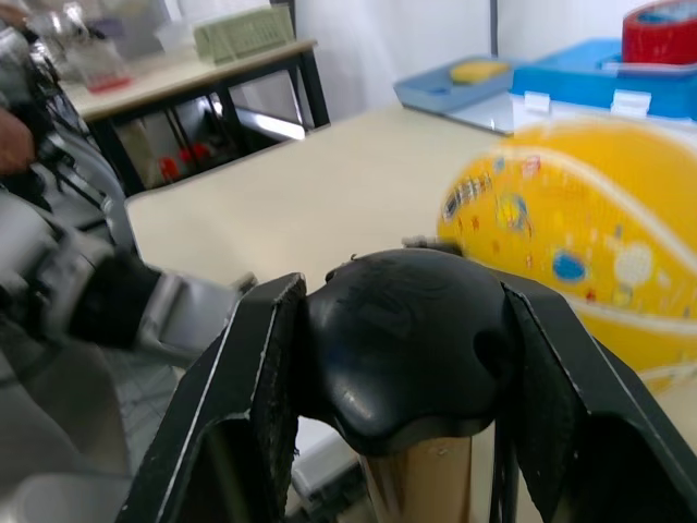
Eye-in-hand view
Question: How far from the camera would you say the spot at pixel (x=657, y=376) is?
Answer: 0.197 metres

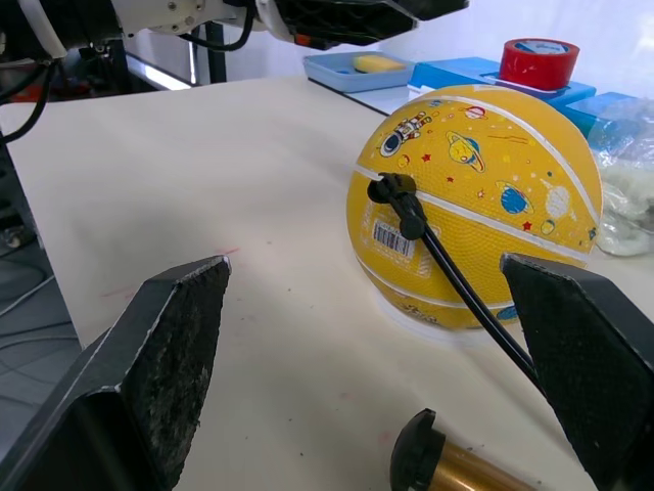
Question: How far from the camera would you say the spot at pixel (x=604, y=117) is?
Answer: 0.435 metres

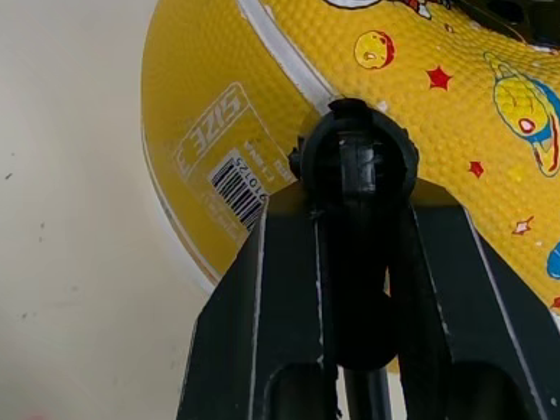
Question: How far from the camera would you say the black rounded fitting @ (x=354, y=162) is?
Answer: 0.085 metres

